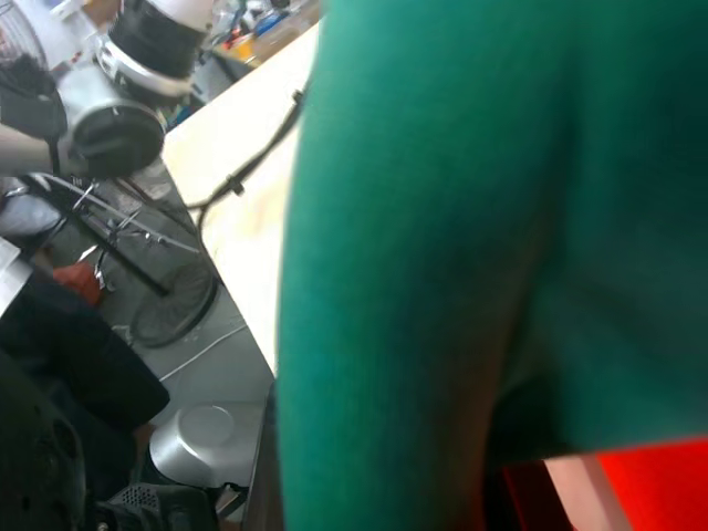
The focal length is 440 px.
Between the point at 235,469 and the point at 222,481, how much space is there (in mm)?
14

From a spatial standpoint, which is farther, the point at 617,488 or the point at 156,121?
the point at 156,121

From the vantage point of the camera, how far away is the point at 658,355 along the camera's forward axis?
6.5cm

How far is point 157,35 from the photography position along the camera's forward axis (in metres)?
0.280

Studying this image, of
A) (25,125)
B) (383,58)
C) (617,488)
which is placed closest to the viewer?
(383,58)

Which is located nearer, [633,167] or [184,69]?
[633,167]

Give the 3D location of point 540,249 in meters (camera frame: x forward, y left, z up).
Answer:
(0.061, -0.027, 0.002)

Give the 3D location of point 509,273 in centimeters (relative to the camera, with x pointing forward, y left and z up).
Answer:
(6.1, -2.2, -0.1)

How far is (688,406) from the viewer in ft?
0.219

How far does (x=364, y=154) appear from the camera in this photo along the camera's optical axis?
0.052 metres

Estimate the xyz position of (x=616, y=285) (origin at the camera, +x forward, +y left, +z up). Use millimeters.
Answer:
(62, -39, -3)

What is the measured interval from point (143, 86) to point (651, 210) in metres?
0.321

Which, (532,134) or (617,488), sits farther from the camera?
(617,488)

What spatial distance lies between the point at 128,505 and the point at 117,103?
29.4cm

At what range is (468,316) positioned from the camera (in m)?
0.060

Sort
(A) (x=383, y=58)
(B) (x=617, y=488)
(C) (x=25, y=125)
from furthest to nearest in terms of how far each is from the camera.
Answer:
(C) (x=25, y=125) → (B) (x=617, y=488) → (A) (x=383, y=58)

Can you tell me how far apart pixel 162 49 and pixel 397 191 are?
0.977ft

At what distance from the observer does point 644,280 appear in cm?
6.0

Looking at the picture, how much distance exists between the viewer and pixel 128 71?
0.287 m

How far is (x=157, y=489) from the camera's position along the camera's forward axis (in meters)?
0.354

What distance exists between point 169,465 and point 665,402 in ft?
1.384

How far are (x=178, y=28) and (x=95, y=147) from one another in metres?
0.100

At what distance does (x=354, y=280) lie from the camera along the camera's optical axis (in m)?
0.054
